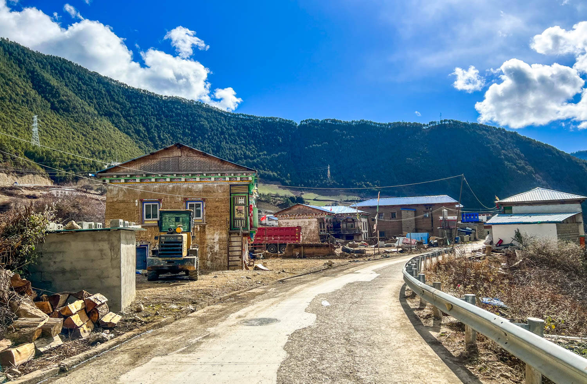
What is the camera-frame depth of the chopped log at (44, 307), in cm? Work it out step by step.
Opposite edges: (35, 305), (51, 305)
True size across the line of sight ~ 34.6 cm
Apparent size = 51 - 35 = 16 px
Focal length ~ 370 px
Distance = focal length * true size / apparent size = 370 * 34.6 / 16 = 800.1 cm
